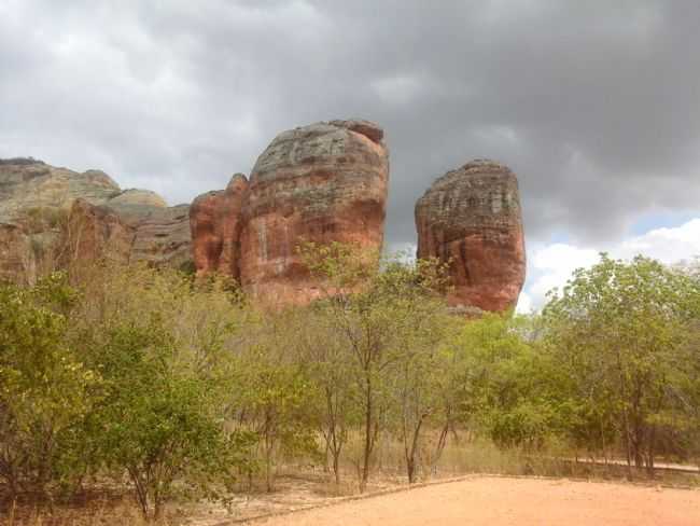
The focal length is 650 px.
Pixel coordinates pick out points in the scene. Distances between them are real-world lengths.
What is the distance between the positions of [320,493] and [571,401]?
8238 mm

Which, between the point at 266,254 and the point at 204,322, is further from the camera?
the point at 266,254

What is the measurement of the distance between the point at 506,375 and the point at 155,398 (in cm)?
1404

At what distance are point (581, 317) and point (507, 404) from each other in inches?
161

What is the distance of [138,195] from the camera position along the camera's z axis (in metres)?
67.6

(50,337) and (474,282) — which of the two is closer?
(50,337)

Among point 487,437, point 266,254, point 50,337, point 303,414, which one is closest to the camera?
point 50,337

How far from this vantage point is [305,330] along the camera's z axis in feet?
54.4

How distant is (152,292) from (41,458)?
9.08 meters

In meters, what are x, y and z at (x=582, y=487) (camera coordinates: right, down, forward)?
(4.63, 4.48, 12.95)

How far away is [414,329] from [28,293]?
27.4 feet

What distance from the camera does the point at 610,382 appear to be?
57.2ft

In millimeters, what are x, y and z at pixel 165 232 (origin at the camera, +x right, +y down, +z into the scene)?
(-15338, -2549, 53969)

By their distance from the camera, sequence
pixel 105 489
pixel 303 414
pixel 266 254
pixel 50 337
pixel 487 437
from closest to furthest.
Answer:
pixel 50 337 < pixel 105 489 < pixel 303 414 < pixel 487 437 < pixel 266 254

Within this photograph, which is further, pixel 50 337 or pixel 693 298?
pixel 693 298

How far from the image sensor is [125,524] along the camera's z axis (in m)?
9.32

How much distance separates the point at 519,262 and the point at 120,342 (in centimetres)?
3561

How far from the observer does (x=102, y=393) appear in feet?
31.3

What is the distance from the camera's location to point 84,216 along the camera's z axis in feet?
119

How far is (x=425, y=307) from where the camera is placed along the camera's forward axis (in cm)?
1563

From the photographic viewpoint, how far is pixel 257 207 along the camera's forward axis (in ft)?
142

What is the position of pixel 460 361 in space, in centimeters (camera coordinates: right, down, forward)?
(321, 287, 1892)

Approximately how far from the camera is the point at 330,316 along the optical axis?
49.0 ft
